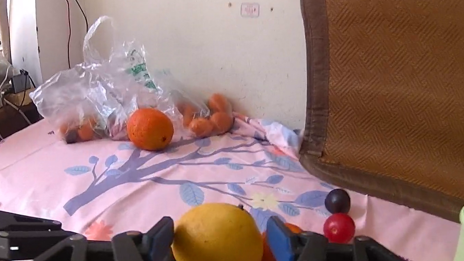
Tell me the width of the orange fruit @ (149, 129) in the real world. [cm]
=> 7.0
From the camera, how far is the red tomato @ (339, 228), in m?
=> 0.194
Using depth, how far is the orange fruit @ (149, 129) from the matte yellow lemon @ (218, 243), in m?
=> 0.253
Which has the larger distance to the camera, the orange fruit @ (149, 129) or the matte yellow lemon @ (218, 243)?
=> orange fruit
